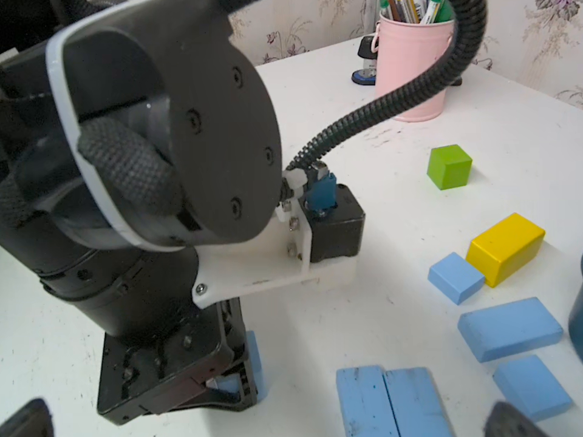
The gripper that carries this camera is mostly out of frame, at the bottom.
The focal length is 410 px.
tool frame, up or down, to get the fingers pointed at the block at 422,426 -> Down.
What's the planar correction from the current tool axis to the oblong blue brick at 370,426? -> Right by 58 mm, down by 136 mm.
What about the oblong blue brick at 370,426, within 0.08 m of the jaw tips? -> no
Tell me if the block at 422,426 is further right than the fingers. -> yes
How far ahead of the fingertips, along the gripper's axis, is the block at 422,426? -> Roughly 97 mm.
